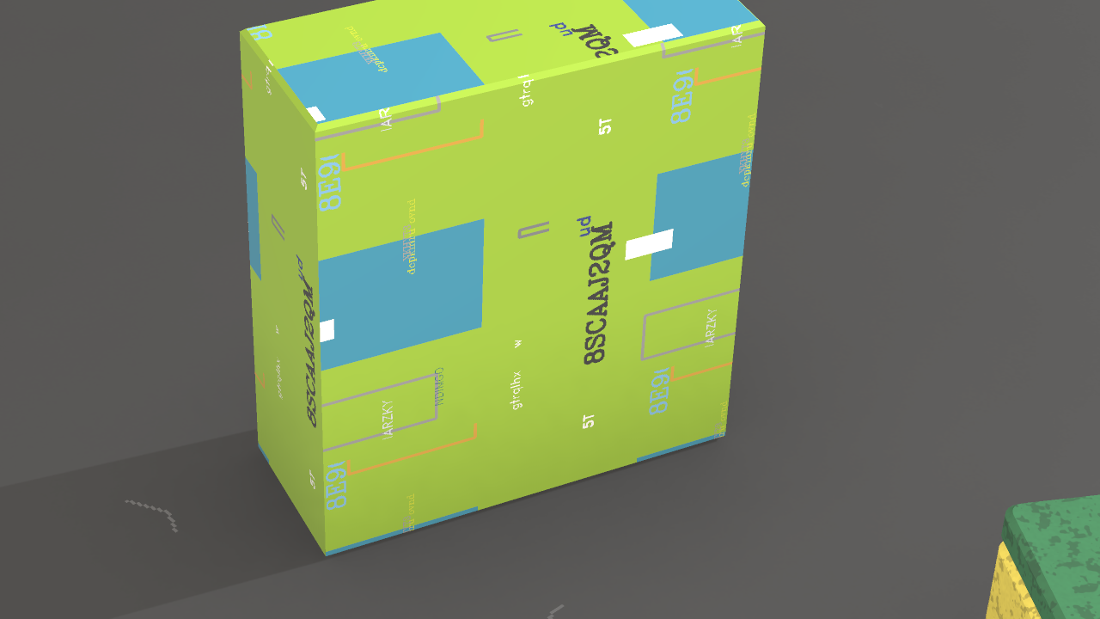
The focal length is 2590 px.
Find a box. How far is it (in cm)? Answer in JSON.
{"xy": [491, 246], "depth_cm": 40.6}
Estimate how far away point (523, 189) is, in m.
0.402
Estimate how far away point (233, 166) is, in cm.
51.9
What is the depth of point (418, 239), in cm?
39.8
